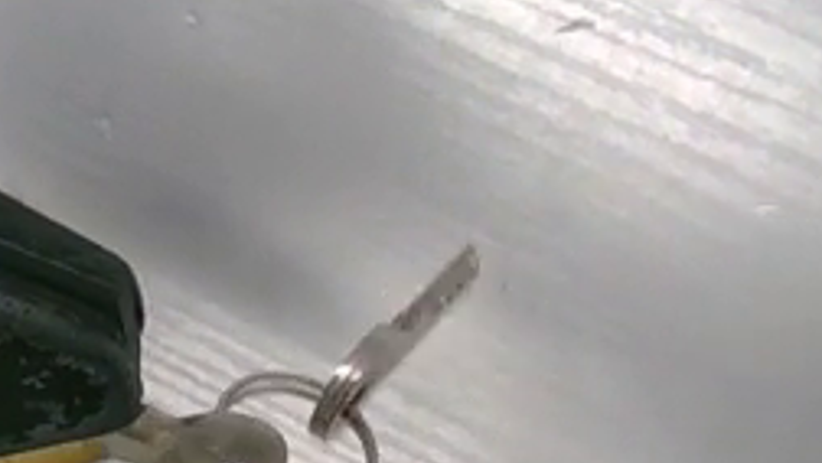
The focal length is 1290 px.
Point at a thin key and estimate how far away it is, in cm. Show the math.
Location: (373, 360)
Edge pixels: (311, 429), (475, 248)
Size in the image = sqrt((475 - 311)**2 + (429 - 248)**2) = 244 px
Physical size ~ 4.7 cm
Depth = focal length * physical size / size in the image = 1290 * 4.7 / 244 = 24.8 cm
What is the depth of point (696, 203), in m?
0.223
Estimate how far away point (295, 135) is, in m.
0.244
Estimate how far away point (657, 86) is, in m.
0.222
